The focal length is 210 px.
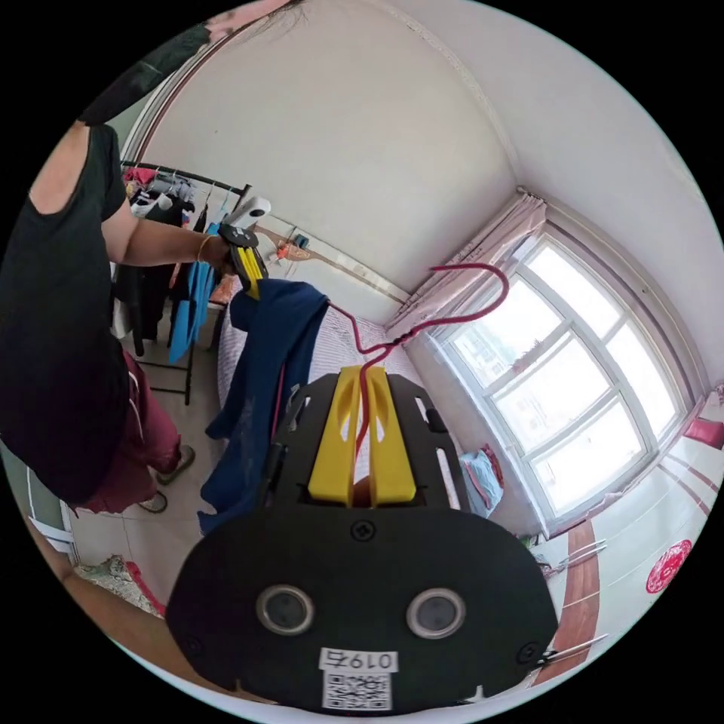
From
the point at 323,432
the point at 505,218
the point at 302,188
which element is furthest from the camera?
the point at 505,218

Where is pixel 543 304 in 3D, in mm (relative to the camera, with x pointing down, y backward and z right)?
(-639, -1647, 1851)

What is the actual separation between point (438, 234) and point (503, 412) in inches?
76.06

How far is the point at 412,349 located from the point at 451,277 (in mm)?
949

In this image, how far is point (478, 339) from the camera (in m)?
2.15

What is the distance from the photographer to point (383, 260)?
1.85 metres

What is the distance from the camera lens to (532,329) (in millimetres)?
1727

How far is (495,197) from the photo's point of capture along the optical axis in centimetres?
159.3

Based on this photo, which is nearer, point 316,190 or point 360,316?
point 316,190

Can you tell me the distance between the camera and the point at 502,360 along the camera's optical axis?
1.93 meters

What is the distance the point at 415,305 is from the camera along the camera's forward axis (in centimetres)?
229.1

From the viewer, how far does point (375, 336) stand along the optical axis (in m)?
2.22

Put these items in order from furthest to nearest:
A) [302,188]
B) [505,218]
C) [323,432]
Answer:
[505,218]
[302,188]
[323,432]

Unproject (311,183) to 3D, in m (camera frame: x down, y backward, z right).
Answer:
(-1.279, -1.122, -0.368)

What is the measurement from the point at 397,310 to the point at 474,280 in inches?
36.98

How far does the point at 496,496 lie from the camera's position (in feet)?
4.46

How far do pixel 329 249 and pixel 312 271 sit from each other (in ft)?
0.76

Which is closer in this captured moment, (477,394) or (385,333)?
(477,394)

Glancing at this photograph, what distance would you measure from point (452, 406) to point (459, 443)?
1.297ft

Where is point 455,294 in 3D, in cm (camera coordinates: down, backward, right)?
(-74.3, -199.0, 94.7)

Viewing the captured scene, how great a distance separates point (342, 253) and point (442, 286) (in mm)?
1133

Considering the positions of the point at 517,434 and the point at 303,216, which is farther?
the point at 517,434

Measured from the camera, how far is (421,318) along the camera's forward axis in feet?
7.28
